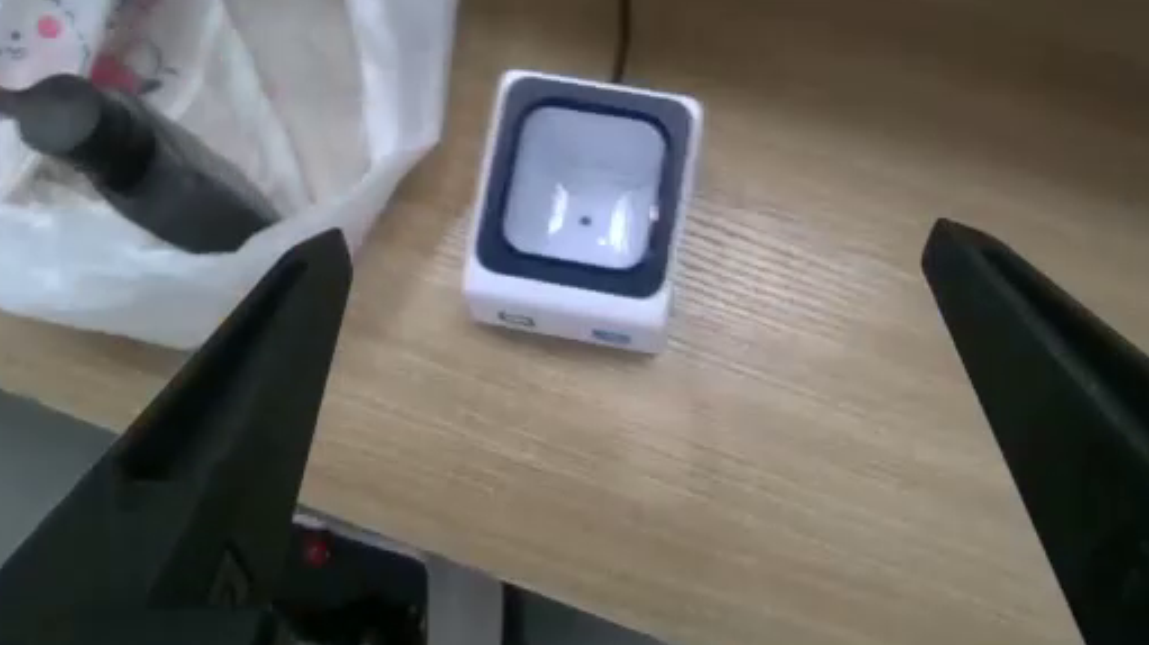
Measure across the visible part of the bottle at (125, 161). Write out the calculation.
Real size: about 3.7 cm
Endpoints: (102, 192), (159, 117)
Size in the image = sqrt((159 - 102)^2 + (192 - 117)^2) = 94 px
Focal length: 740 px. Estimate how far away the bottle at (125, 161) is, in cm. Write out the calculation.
Depth = focal length * real size / size in the image = 740 * 3.7 / 94 = 29.1 cm
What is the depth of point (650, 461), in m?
0.354
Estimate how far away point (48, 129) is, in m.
0.257
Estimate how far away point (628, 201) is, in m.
0.317
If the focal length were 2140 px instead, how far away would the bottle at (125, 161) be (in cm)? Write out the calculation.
Depth = focal length * real size / size in the image = 2140 * 3.7 / 94 = 84.2 cm
